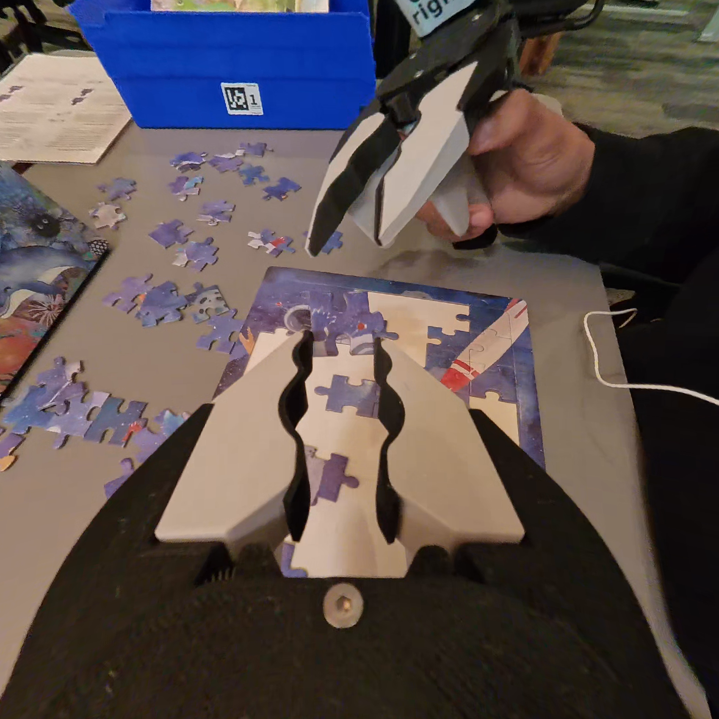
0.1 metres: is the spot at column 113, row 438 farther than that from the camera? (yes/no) yes
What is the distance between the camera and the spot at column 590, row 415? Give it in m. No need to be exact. 0.23 metres
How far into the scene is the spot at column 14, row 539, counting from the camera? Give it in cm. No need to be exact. 18 centimetres
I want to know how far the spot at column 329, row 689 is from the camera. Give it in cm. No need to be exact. 4 centimetres
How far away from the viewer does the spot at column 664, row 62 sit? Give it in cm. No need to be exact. 240 centimetres
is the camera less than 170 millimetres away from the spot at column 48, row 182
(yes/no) no
